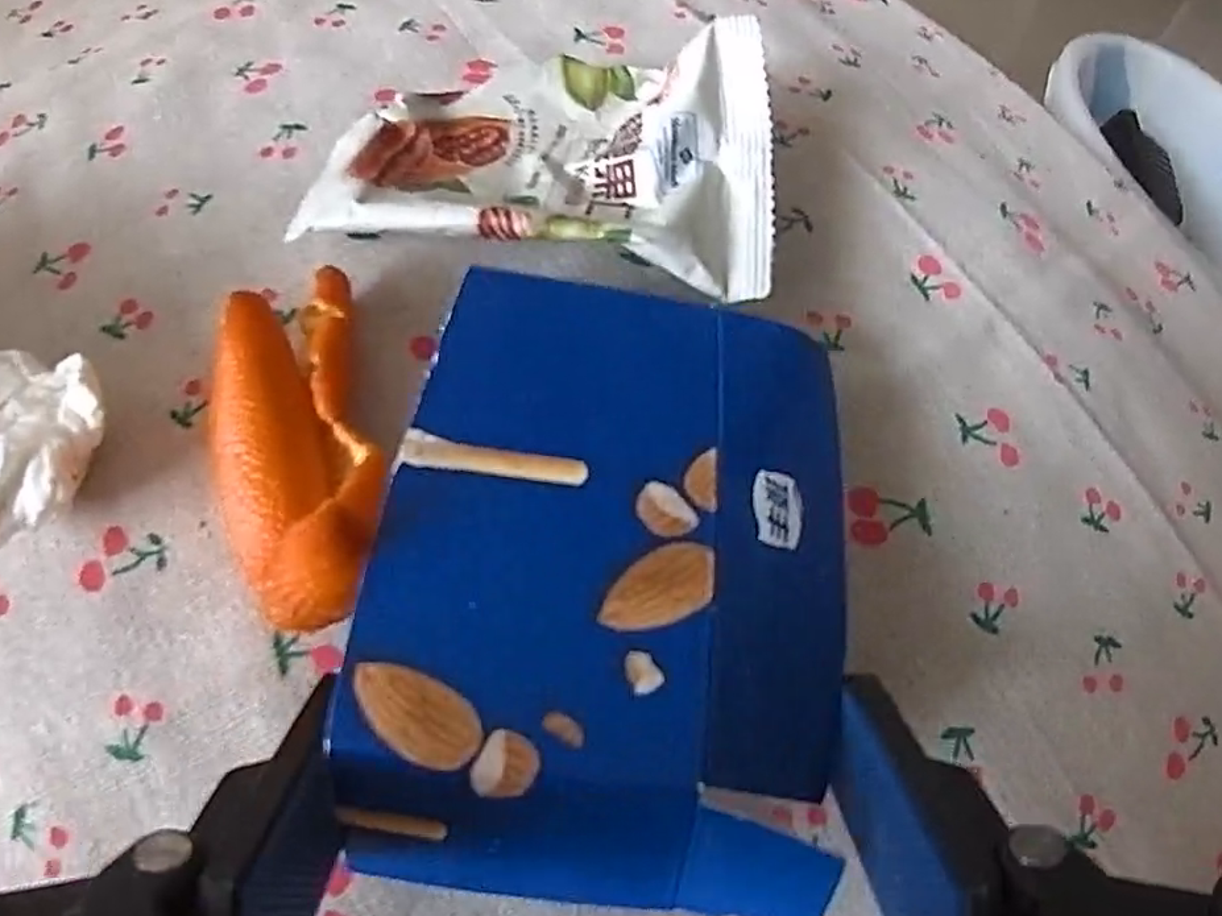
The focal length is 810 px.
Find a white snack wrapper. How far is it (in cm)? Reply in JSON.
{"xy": [564, 170], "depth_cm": 17.0}
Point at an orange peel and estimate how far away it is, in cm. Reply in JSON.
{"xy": [272, 473], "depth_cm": 12.1}
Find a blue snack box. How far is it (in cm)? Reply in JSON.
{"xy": [604, 552], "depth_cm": 11.6}
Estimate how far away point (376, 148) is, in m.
0.16
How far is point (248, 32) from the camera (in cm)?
19.7
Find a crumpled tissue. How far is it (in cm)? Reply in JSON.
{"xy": [21, 444], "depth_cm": 11.7}
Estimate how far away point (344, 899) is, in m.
0.11
